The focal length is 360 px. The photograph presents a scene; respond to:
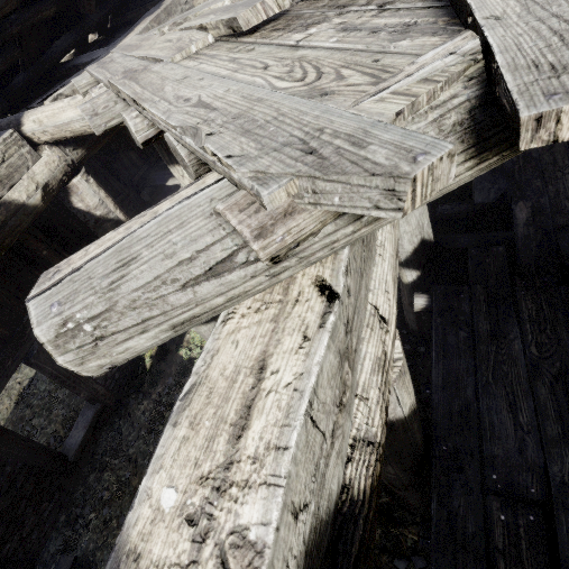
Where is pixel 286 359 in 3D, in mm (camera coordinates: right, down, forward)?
(5, 217, 1079)

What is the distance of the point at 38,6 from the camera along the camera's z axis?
4.60 meters

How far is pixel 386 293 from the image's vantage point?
5.52ft

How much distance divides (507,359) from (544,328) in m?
0.51

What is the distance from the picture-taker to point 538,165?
513cm

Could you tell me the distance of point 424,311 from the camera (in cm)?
447

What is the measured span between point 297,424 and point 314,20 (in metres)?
2.03

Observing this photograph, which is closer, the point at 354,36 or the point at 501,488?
the point at 354,36

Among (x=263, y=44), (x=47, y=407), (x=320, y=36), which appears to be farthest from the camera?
(x=47, y=407)

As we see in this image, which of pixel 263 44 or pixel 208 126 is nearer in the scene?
pixel 208 126

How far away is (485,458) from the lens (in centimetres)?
335

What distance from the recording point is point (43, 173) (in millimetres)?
4114

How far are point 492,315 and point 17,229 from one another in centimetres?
533

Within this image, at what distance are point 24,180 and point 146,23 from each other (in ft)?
11.4

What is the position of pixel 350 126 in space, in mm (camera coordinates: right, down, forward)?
(184, -443, 977)

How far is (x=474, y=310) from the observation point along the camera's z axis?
4.12 meters

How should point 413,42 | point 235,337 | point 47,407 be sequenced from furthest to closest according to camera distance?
point 47,407 → point 413,42 → point 235,337

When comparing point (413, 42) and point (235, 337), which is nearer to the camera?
point (235, 337)

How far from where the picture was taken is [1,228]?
12.1 feet

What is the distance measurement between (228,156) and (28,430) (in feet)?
39.3

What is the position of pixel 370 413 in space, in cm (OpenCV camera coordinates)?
(32, 47, 139)

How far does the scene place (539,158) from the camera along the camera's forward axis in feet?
17.0

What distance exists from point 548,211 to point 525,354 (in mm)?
2066
